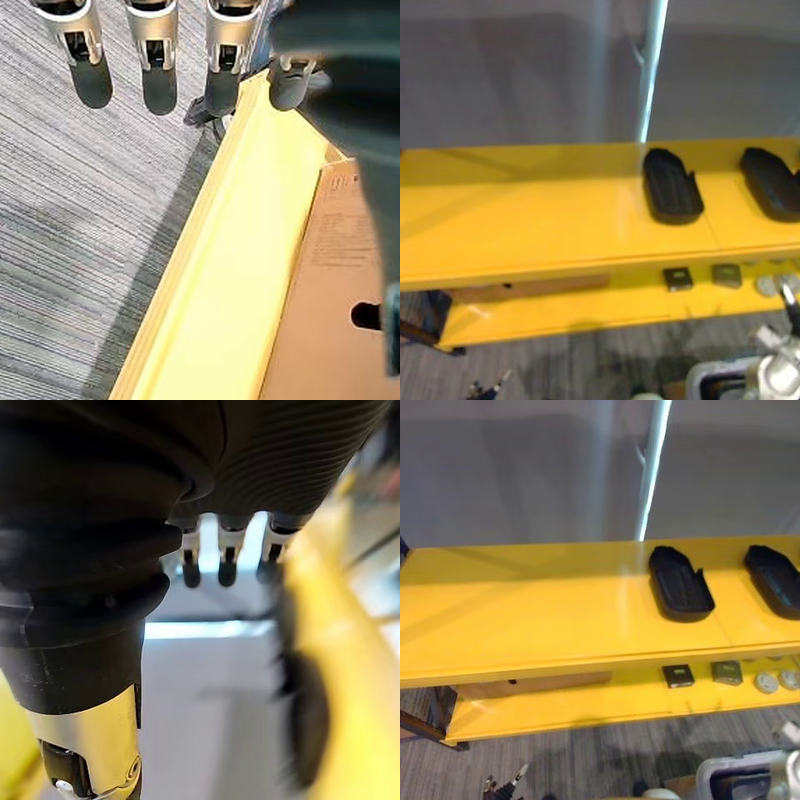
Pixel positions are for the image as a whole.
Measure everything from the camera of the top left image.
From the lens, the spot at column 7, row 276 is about 54.9 centimeters away.
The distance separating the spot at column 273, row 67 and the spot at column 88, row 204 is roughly 51.7 centimeters.
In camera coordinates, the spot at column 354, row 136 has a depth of 5.4 centimeters.
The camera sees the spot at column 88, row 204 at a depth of 61.3 centimeters.
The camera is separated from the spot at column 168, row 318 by 45.3 centimeters.
